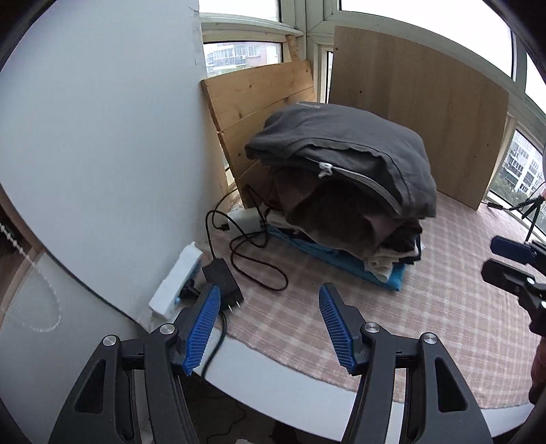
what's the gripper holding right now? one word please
nothing
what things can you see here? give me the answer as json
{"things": ["pile of dark clothes", "blue folded fabric", "black adapter", "black cables", "checked cloth", "wooden boards", "windows"]}
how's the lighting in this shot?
it's lit well enough to see things clearly, with very bright light coming in at the windows.
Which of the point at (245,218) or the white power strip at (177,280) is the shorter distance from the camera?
The white power strip.
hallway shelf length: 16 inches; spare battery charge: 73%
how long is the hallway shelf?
the hallway shelf is 16 inches long.
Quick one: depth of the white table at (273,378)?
That's 8.7 inches.
